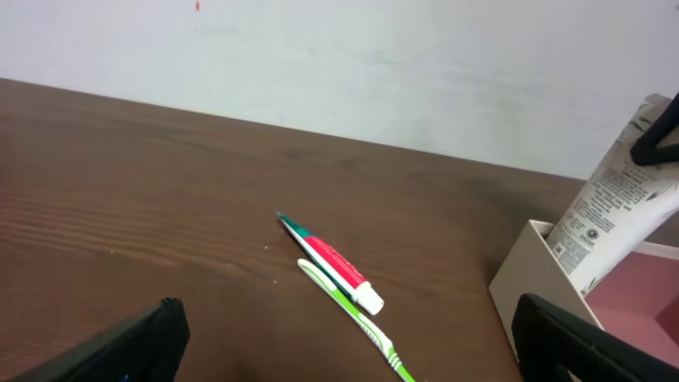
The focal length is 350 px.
[request] Which direction, right or left, takes the gripper farther from the green toothbrush seen at (383,343)?
[reply] left
[request] Would the fingertips overshoot the red-green toothpaste seen at (333,264) if the gripper advanced 10 cm?
[reply] no
[request] Would advancing the gripper 30 cm along its pointing direction carry the fingertips beyond the point level with the green toothbrush seen at (383,343)?
[reply] yes
[request] In the image, which vertical direction moves the gripper away from the green toothbrush seen at (383,343)?
[reply] up
[request] quick one: in the image, would the red-green toothpaste seen at (333,264) go down or up to get to the green toothbrush seen at (383,343)?
[reply] down
